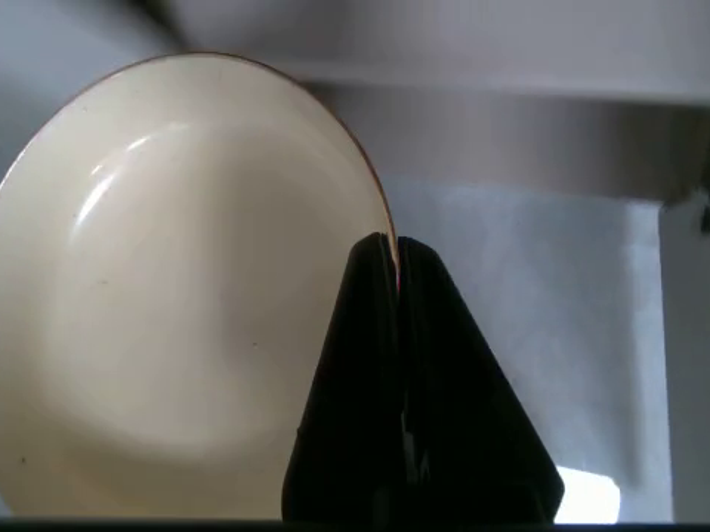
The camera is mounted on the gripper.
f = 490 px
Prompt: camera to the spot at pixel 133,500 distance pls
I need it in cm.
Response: 15.8 cm

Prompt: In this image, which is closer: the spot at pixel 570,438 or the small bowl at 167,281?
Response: The small bowl at 167,281

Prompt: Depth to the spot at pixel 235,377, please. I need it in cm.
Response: 17.1 cm

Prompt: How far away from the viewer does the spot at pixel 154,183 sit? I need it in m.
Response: 0.176 m

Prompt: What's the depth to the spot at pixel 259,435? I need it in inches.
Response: 6.4 in

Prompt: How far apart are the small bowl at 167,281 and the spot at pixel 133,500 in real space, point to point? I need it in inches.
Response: 2.9 in

